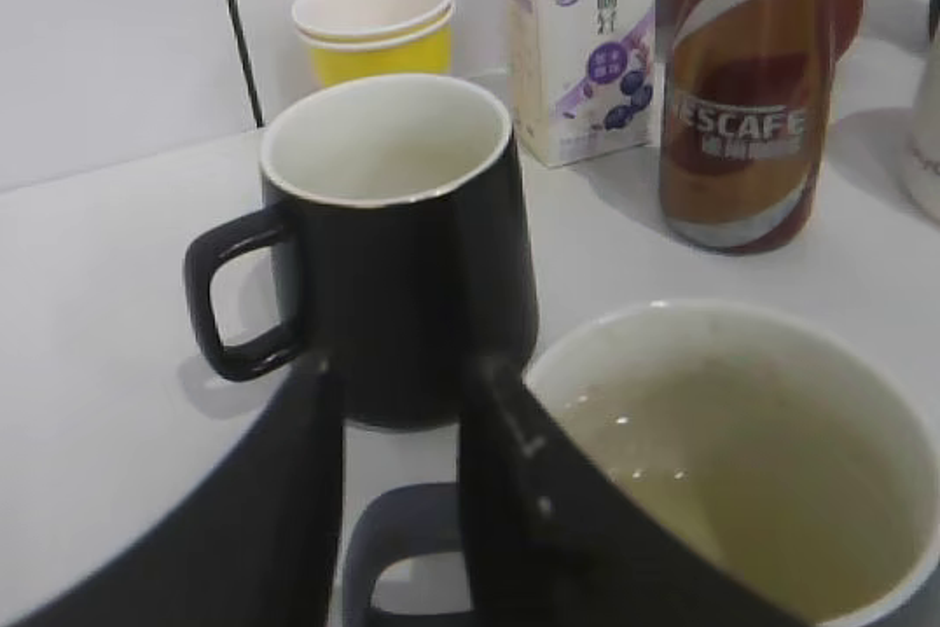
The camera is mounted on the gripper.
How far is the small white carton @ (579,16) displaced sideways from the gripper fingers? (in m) Right 0.080 meters
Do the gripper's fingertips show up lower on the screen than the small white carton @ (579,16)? Yes
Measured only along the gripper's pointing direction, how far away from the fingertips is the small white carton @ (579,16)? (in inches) 10.6 inches
